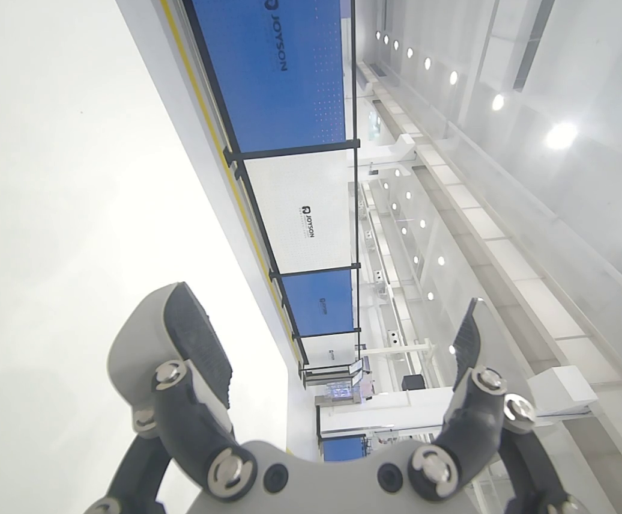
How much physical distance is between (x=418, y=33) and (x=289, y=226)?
561.4cm

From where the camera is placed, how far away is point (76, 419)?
21.3 centimetres

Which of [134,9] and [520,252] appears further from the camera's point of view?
[520,252]

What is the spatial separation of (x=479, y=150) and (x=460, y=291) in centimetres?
230.3

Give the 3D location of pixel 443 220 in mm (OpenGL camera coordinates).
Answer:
(2440, 657, -4870)

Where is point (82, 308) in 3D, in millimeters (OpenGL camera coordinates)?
(-191, -44, -238)

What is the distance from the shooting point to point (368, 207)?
254.06 inches

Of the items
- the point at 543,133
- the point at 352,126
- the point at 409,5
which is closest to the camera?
the point at 352,126

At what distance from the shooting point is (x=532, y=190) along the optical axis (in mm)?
3461

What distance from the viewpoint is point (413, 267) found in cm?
582.6

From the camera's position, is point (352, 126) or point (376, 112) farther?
point (376, 112)

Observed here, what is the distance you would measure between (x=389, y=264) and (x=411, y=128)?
3.03 m

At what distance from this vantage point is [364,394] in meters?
3.85

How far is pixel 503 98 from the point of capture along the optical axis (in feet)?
12.50

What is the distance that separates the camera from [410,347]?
4.63 meters

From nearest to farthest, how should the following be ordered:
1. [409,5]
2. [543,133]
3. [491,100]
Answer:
[543,133] < [491,100] < [409,5]

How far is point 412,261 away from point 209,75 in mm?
5053

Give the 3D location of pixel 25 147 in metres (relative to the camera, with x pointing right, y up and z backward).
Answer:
(-0.205, 0.078, -0.216)

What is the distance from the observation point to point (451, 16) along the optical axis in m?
4.62

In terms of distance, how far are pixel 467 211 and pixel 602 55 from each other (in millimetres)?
2218

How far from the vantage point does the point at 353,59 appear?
201.3 cm

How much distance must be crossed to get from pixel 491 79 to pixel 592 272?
117.79 inches

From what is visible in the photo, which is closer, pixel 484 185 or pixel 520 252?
pixel 520 252
